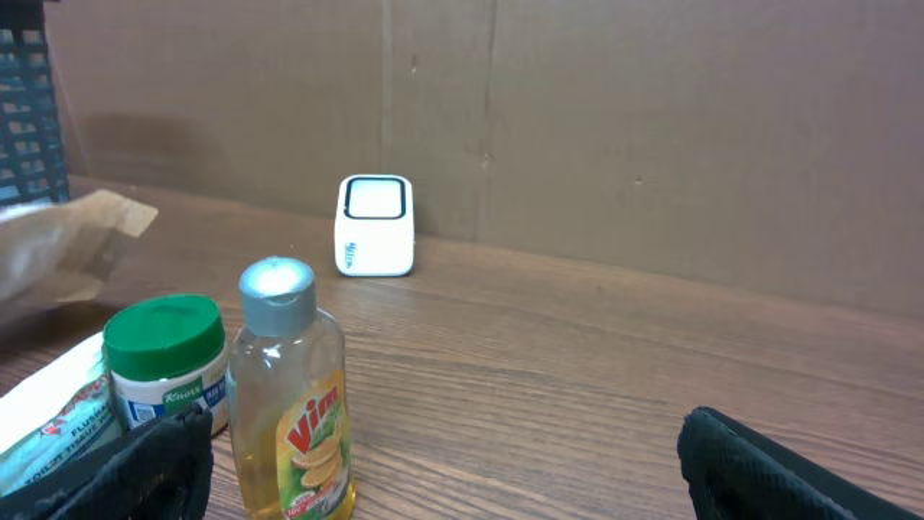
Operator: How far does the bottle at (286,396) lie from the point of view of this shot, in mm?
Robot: 214mm.
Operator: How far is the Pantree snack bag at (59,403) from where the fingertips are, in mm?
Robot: 295mm.
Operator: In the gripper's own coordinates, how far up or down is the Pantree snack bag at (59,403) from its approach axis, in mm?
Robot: Down by 118mm.
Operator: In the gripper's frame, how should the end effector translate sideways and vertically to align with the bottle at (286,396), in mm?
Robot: Left by 79mm; down by 75mm.
